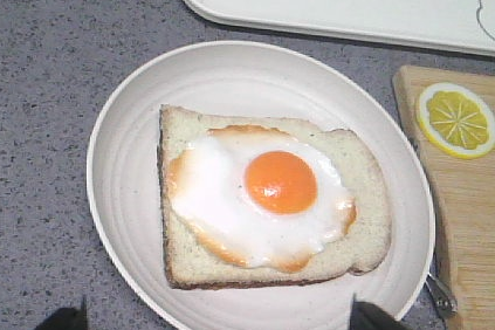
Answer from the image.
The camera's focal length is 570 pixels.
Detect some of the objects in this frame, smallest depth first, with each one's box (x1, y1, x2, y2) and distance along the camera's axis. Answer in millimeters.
- bread slice: [158, 105, 392, 289]; 293 mm
- fried egg: [165, 125, 356, 273]; 312 mm
- metal utensil: [425, 273, 458, 318]; 329 mm

